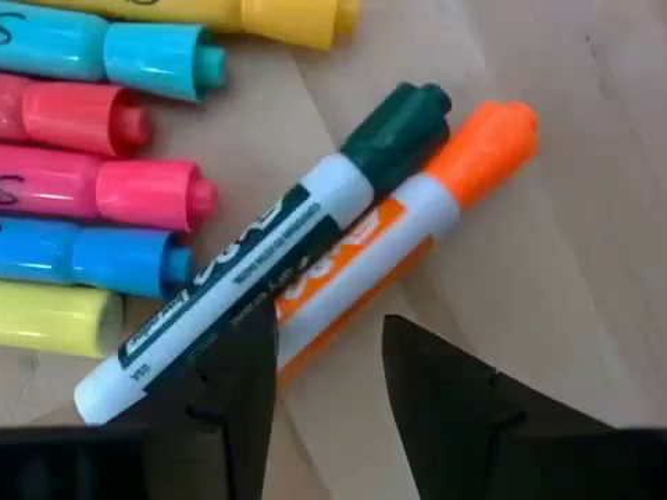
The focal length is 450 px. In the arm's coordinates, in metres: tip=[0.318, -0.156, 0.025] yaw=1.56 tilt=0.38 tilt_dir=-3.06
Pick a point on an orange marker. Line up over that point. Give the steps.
Orange marker: at (398, 250)
Where the gripper would land: (329, 331)
Offset right in the picture ≈ 0.017 m
Offset up in the picture ≈ 0.020 m
Picture right, in the arm's axes = (cos(yaw), sin(yaw)) = (cos(1.56), sin(1.56)) = (0.011, 1.000)
Picture up, in the arm's axes = (-sin(yaw), cos(yaw)) = (-1.000, 0.011)
Move = offset right · picture right + offset up · picture up = 0.017 · (0.011, 1.000) + 0.020 · (-1.000, 0.011) = (-0.020, 0.017) m
Target = tip + move = (0.318, -0.156) + (-0.020, 0.017) = (0.298, -0.139) m
Distance to move = √((-0.020)² + 0.017²) = 0.026 m
Lined up to begin with (within 0.02 m)? 0.026 ≥ 0.02, so no
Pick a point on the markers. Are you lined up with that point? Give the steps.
Markers: at (6, 181)
Where the gripper would land: (329, 331)
Offset right in the picture ≈ -0.081 m
Offset up in the picture ≈ 0.037 m
Picture right, in the arm's axes = (cos(yaw), sin(yaw)) = (cos(1.56), sin(1.56)) = (0.011, 1.000)
Picture up, in the arm's axes = (-sin(yaw), cos(yaw)) = (-1.000, 0.011)
Move = offset right · picture right + offset up · picture up = -0.081 · (0.011, 1.000) + 0.037 · (-1.000, 0.011) = (-0.038, -0.081) m
Target = tip + move = (0.318, -0.156) + (-0.038, -0.081) = (0.280, -0.237) m
Distance to move = √((-0.038)² + (-0.081)²) = 0.089 m
Lined up (within 0.02 m)? 0.089 ≥ 0.02, so no
